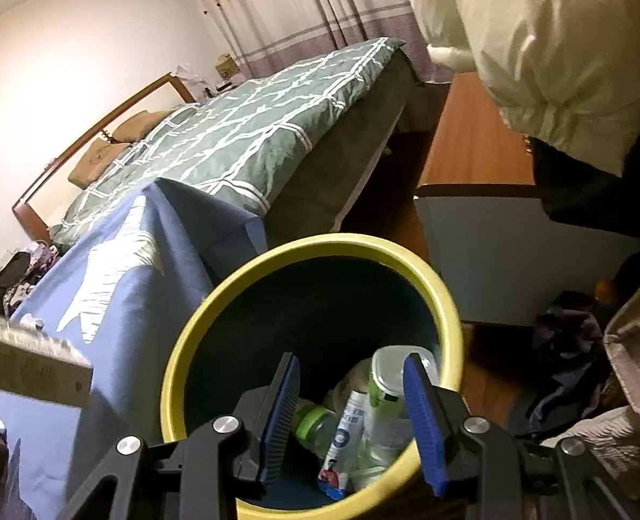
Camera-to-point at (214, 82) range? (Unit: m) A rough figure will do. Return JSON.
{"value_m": 3.1}
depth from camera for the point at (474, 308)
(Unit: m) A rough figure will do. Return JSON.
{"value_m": 0.6}
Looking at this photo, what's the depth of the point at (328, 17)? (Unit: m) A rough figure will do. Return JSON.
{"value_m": 2.3}
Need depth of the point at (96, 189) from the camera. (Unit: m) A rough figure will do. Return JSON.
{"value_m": 1.8}
